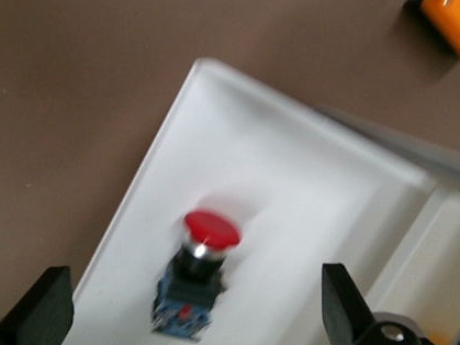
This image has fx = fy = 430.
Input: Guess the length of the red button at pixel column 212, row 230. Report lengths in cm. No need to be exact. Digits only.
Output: 4
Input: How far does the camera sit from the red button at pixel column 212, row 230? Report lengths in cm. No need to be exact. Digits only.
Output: 27
